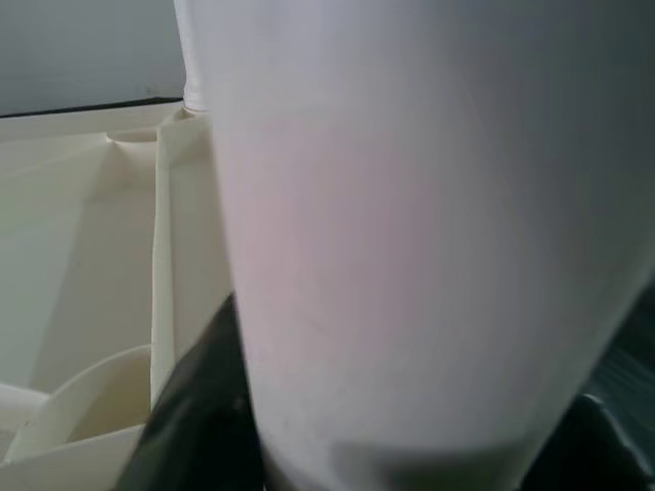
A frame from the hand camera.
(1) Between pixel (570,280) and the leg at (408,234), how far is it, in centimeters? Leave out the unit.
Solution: 2.1
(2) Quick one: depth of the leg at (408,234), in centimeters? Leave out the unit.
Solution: 4.9
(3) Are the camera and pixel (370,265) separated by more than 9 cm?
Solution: No
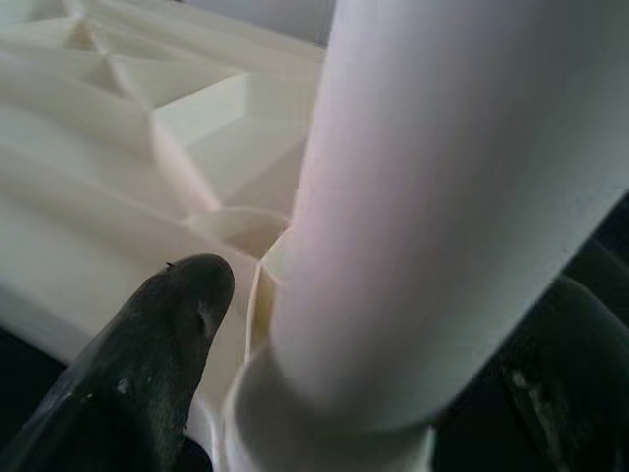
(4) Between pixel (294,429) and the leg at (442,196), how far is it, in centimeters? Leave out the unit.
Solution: 4.6
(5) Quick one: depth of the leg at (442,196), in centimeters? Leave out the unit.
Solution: 4.7
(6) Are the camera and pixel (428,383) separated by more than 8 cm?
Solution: No
